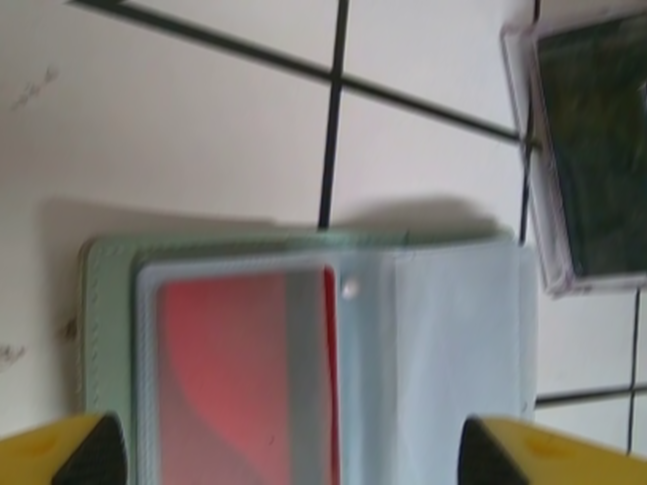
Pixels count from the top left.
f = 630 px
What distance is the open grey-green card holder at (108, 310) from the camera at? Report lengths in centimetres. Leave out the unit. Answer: 14.0
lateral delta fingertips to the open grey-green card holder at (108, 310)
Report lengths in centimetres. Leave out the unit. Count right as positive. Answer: -4.1
